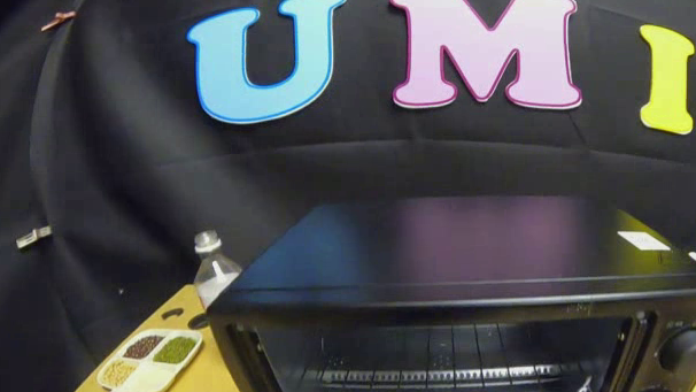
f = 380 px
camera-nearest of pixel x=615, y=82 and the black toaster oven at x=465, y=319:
the black toaster oven at x=465, y=319
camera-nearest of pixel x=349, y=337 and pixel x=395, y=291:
pixel x=395, y=291
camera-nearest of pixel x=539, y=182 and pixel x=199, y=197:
pixel x=539, y=182
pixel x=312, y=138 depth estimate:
71.7 cm
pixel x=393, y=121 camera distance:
68.8 cm
